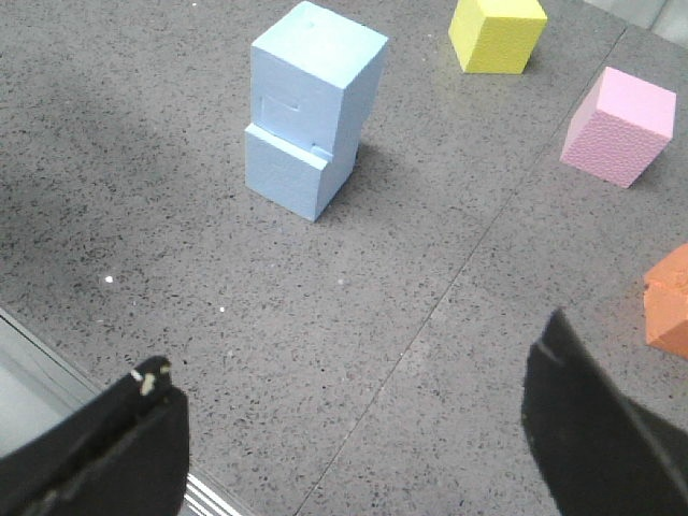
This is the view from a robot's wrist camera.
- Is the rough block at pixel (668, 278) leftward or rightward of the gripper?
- right
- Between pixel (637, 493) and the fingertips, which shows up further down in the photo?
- pixel (637, 493)
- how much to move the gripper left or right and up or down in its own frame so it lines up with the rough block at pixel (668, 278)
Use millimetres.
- right 220 millimetres; down 79 millimetres
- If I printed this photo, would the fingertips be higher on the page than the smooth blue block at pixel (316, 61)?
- no
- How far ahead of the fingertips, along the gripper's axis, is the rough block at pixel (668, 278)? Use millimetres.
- approximately 240 millimetres
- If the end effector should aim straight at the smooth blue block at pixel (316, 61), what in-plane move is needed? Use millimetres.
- left 18 millimetres; up 63 millimetres
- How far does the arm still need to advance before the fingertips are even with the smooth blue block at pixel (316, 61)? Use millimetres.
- approximately 222 millimetres
